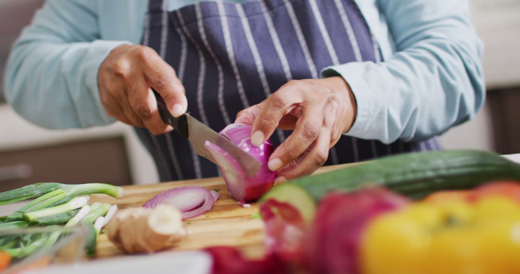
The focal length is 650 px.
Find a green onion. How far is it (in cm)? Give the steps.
Position in the image: (92, 191)
Endpoints: (51, 205), (122, 188)
Apparent size = √((122 - 51)² + (205 - 188)²) = 73 px
Actual size ≈ 8.9 cm
Distance from the camera = focal length × actual size / apparent size = 650 × 8.9 / 73 = 79.2 cm
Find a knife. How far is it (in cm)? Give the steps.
Position in the image: (205, 135)
Endpoints: (151, 90), (258, 171)
Apparent size = √((258 - 151)² + (171 - 90)²) = 134 px
Actual size ≈ 16.0 cm
Distance from the camera = focal length × actual size / apparent size = 650 × 16.0 / 134 = 77.6 cm
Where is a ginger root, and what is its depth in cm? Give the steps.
Position in the image: (146, 229)
Endpoints: (108, 233), (181, 224)
Apparent size = √((181 - 108)² + (233 - 224)²) = 74 px
Actual size ≈ 6.9 cm
Distance from the camera = focal length × actual size / apparent size = 650 × 6.9 / 74 = 60.6 cm
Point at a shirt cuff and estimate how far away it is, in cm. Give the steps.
Position in the image: (93, 71)
Endpoints: (100, 40), (101, 119)
Apparent size = √((101 - 100)² + (119 - 40)²) = 79 px
Actual size ≈ 11.6 cm
Distance from the camera = focal length × actual size / apparent size = 650 × 11.6 / 79 = 95.4 cm
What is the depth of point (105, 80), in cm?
90.9
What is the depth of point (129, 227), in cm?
60.9
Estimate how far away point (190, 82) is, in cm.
100.0
